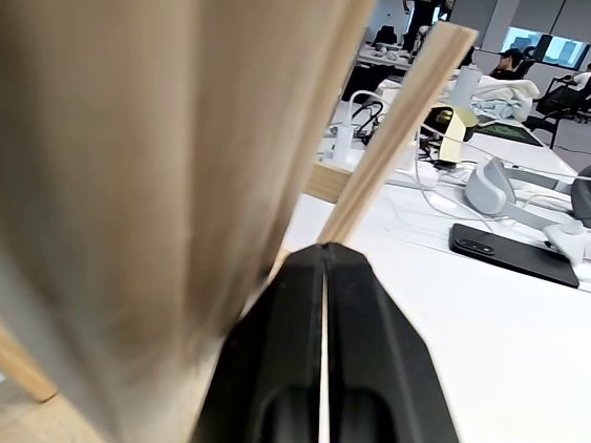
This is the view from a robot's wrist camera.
Say the depth of the spot at pixel 539,415.
1) 11.3 centimeters
2) 22.6 centimeters
Answer: 2
Say the depth of the spot at pixel 187,172.
1) 3.3 centimeters
2) 1.8 centimeters
3) 10.5 centimeters
4) 5.9 centimeters
Answer: 4
Say the depth of the spot at pixel 521,240.
1) 140.3 centimeters
2) 80.0 centimeters
3) 26.0 centimeters
4) 45.7 centimeters
Answer: 4
Say the depth of the spot at pixel 544,300.
1) 34.6 centimeters
2) 70.7 centimeters
Answer: 1
Say the depth of the spot at pixel 25,125.
1) 5.1 centimeters
2) 11.1 centimeters
3) 2.3 centimeters
Answer: 1
Say the depth of the spot at pixel 197,157.
1) 3.5 centimeters
2) 16.1 centimeters
3) 5.8 centimeters
4) 9.7 centimeters
Answer: 3
Camera-to-spot at pixel 340,153 range?
1) 58.5 centimeters
2) 33.2 centimeters
Answer: 1
